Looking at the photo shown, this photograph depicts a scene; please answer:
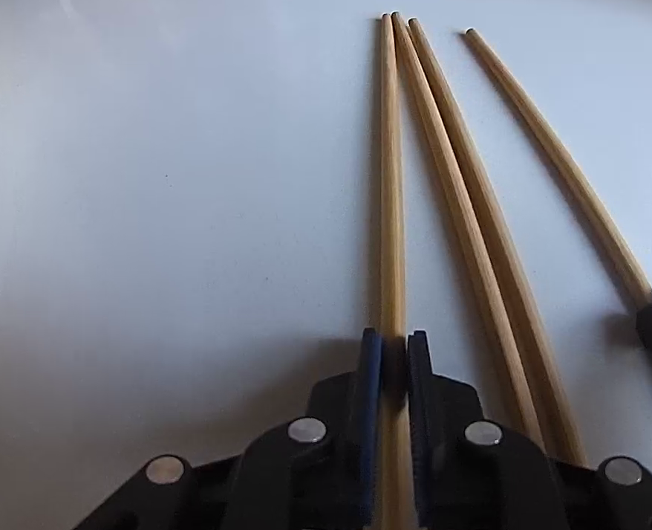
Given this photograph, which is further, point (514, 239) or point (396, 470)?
point (514, 239)

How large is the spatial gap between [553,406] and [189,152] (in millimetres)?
149

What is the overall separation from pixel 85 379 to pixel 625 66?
0.842 feet

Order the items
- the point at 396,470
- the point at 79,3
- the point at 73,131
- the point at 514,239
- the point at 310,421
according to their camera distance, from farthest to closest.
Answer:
the point at 79,3 → the point at 73,131 → the point at 514,239 → the point at 396,470 → the point at 310,421

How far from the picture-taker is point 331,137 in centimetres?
15.7

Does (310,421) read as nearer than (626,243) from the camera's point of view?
Yes

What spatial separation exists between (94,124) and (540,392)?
0.193 m

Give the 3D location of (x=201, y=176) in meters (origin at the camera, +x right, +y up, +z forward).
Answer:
(-0.044, 0.030, 0.155)

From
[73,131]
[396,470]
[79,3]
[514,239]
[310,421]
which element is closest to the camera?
[310,421]

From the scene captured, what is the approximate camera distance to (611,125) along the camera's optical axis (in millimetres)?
153

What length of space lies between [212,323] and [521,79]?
0.150 m

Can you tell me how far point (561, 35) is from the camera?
0.562ft

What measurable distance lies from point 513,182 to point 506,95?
0.041 m

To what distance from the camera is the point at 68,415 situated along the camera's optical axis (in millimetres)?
129

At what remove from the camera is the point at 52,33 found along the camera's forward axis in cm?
19.3

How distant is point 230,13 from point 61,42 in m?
0.097

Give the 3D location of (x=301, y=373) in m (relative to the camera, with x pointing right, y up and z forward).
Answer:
(-0.008, -0.032, 0.131)

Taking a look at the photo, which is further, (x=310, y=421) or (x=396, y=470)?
(x=396, y=470)

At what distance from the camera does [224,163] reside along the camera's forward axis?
156 mm

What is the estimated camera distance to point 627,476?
5.9 cm

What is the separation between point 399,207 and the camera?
5.63 inches

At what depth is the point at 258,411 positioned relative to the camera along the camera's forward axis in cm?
12.8

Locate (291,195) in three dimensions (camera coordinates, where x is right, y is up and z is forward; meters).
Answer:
(-0.012, 0.023, 0.150)
